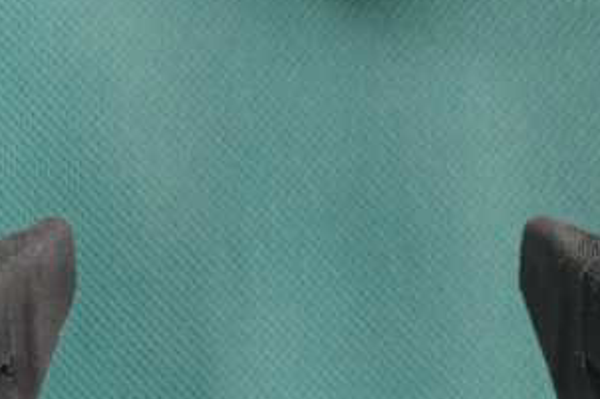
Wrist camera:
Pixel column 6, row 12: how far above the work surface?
Its height is 0.0 cm.
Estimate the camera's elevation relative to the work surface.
It's 21.6 cm up.
